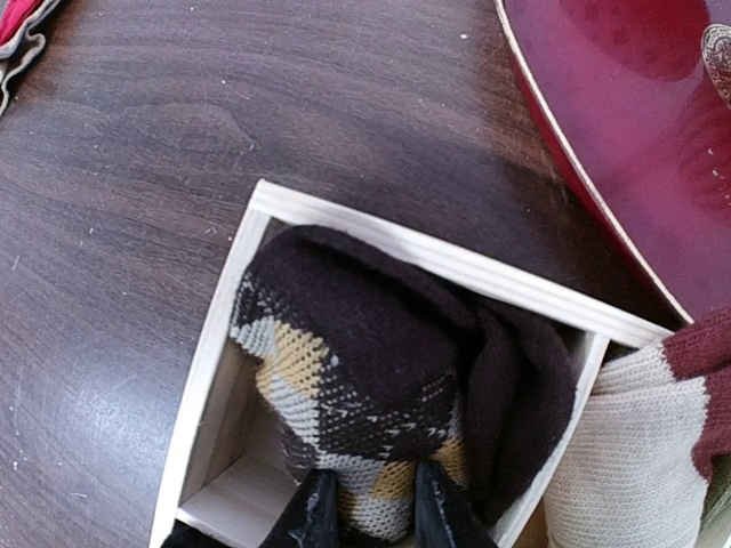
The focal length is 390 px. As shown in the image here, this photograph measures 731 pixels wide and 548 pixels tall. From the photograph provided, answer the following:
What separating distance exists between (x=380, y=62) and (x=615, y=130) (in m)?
0.096

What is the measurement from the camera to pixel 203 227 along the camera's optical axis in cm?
14.0

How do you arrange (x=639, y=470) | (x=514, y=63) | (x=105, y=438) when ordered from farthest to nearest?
(x=105, y=438) → (x=514, y=63) → (x=639, y=470)

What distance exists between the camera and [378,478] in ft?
0.264

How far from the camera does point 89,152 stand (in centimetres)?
15.1

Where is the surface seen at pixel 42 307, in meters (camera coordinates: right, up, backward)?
(-0.166, -0.018, -0.147)

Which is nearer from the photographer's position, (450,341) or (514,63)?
(450,341)

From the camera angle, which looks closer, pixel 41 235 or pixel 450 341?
pixel 450 341

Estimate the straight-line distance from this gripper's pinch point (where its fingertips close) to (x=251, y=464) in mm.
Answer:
56

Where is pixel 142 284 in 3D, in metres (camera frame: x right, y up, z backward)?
(-0.094, -0.006, -0.141)

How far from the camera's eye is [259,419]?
12.8 cm

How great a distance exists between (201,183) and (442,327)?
0.111m

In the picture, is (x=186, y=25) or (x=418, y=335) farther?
(x=186, y=25)

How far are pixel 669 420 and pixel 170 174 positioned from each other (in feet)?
0.606

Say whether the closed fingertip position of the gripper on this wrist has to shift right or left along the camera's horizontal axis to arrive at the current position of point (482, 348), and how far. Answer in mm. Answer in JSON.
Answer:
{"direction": "right", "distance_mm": 24}

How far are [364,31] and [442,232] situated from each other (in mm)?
91

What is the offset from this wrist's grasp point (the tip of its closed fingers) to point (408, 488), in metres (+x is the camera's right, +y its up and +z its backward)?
(0.007, 0.003, 0.010)

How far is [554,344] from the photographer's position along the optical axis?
77 mm

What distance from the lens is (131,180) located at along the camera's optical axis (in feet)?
0.478

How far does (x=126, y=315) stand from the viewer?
0.141m

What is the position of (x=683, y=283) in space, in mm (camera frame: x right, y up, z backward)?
(120, -5, -116)

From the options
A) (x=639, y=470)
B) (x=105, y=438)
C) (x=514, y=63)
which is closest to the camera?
(x=639, y=470)

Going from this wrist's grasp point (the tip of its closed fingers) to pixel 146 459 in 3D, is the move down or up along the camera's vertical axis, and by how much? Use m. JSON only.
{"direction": "down", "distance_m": 0.027}

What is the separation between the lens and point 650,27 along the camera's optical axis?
0.125 meters

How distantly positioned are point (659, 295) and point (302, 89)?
5.75 inches

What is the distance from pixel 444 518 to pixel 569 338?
0.163 feet

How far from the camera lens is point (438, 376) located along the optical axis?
0.262ft
